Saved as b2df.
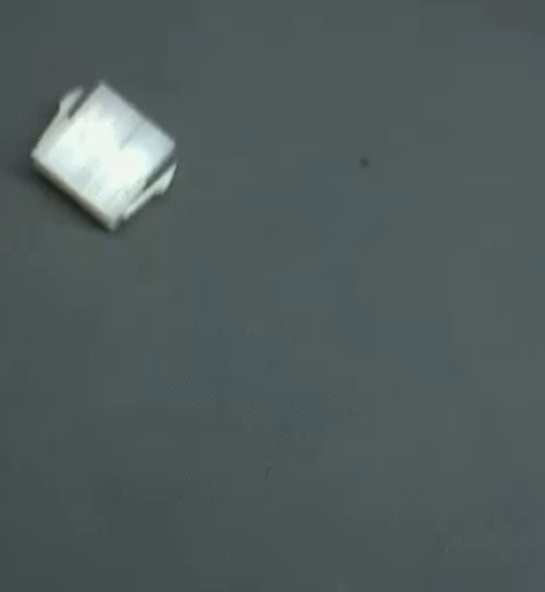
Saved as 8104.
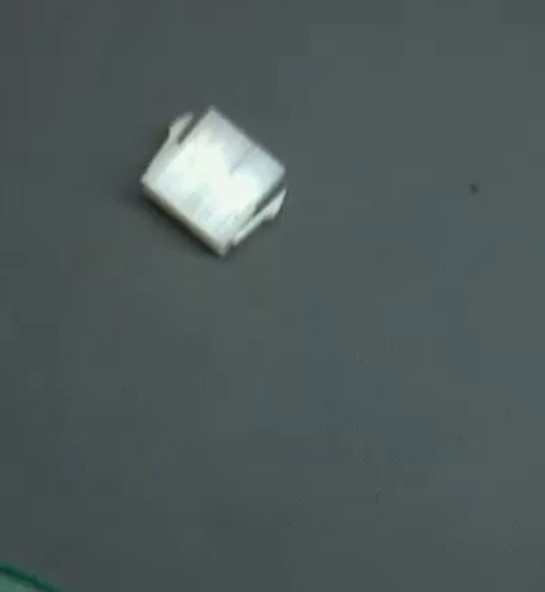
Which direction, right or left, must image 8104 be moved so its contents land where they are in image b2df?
Left
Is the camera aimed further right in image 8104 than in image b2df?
No
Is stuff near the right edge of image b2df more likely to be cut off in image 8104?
Yes
